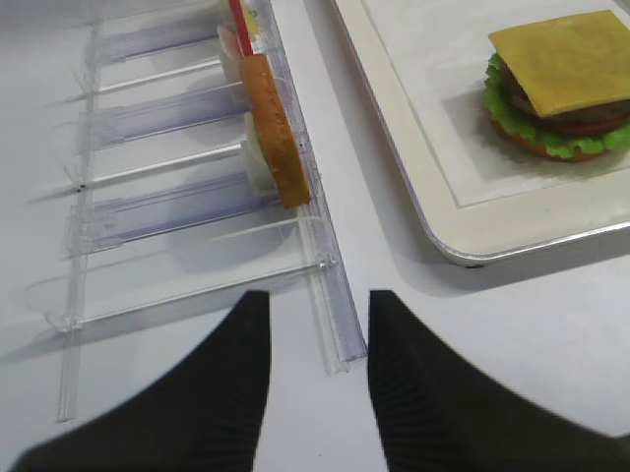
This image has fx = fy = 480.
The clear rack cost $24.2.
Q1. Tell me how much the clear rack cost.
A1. The clear rack cost $24.2.

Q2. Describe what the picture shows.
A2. Two dark gripper fingers point toward a pale surface with a clear plastic rack holding a few items, next to a white tray with a partly built burger topped with cheese.

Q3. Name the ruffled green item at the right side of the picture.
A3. It is a piece of lettuce.

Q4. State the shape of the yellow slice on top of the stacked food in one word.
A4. Square

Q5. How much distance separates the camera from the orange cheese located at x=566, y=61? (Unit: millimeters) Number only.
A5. 319

